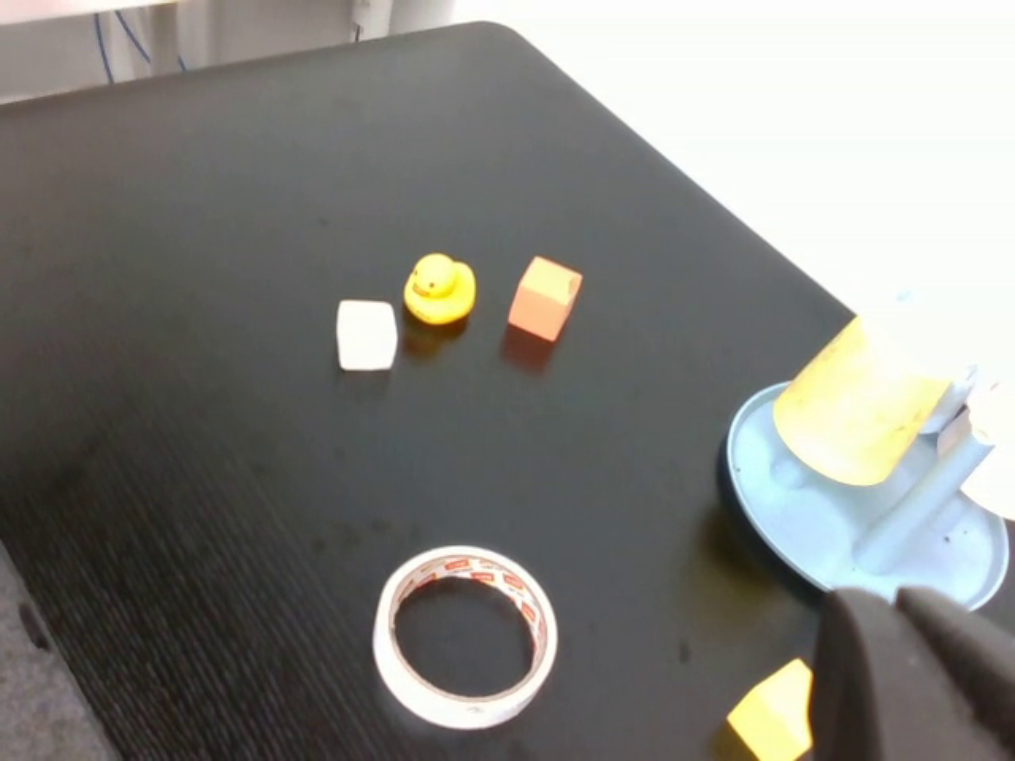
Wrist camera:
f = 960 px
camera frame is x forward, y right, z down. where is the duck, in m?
0.612, -0.034, -0.070
